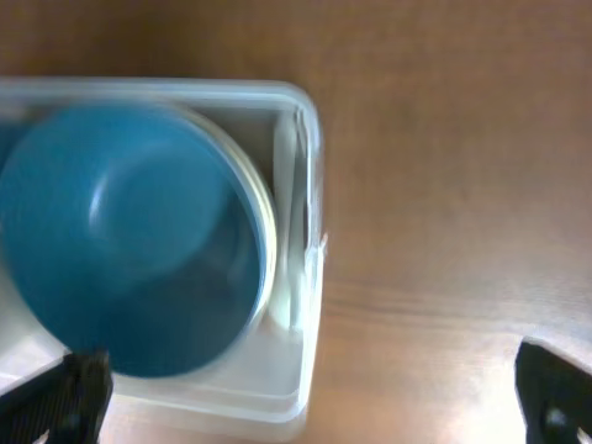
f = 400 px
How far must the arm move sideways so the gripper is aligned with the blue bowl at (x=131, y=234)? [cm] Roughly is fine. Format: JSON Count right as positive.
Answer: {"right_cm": -13}
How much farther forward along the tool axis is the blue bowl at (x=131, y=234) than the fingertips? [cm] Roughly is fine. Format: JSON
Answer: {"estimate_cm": 19}
